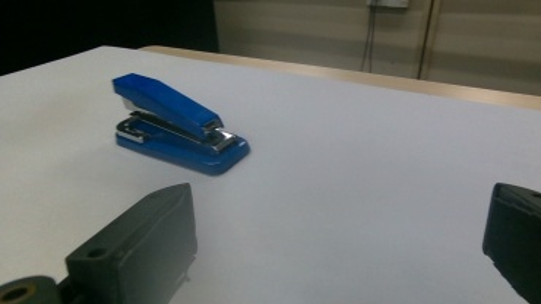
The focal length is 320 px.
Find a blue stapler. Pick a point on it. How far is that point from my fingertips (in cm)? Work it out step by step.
Where the fingertips would meet: at (334, 193), depth ≈ 11.2 cm
Blue stapler: at (173, 130), depth ≈ 27.5 cm
Forward = object depth − fingertip depth = 27.5 − 11.2 = 16.3 cm
Right of the fingertips ≈ -12.7 cm
Down from the fingertips ≈ -4.5 cm
Total distance = √(forward² + right² + down²) = √(16.3² + (-12.7)² + (-4.5)²) = 21.1 cm
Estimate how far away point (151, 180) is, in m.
0.26
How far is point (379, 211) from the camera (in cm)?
22.2
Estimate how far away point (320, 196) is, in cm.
23.6
